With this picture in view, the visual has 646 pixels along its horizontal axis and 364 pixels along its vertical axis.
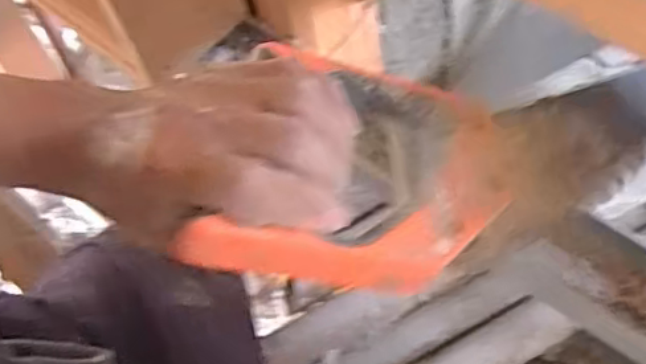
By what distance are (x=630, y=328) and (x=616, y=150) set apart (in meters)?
0.138

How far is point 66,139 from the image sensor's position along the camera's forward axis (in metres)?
0.325

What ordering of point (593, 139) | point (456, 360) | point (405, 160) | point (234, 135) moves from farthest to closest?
point (456, 360), point (593, 139), point (405, 160), point (234, 135)

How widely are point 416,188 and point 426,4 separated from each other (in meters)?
0.725

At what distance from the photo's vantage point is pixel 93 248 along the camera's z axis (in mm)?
711

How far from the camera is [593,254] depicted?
0.570m

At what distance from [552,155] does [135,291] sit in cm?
39.8

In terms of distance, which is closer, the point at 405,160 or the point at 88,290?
the point at 405,160

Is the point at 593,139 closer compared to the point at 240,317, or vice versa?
the point at 593,139

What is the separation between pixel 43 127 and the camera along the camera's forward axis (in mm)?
329

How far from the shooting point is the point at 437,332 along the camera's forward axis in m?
0.794

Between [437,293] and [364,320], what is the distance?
8.2 cm

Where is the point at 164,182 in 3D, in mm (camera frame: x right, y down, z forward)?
(-57, 0, 280)

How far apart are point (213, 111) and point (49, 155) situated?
8.6 centimetres

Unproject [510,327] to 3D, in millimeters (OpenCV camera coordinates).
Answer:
(190, 148, 772)

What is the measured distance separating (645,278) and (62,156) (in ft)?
1.205

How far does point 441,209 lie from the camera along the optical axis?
0.320 m

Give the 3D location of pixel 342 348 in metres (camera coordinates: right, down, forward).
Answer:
(0.020, 0.172, 0.798)

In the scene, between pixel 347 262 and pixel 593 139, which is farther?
pixel 593 139

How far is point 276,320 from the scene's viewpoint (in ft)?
2.646

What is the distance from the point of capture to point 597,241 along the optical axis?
0.568 meters

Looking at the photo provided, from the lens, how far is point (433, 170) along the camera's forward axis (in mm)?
334

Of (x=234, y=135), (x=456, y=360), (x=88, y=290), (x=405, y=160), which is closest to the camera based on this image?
(x=234, y=135)
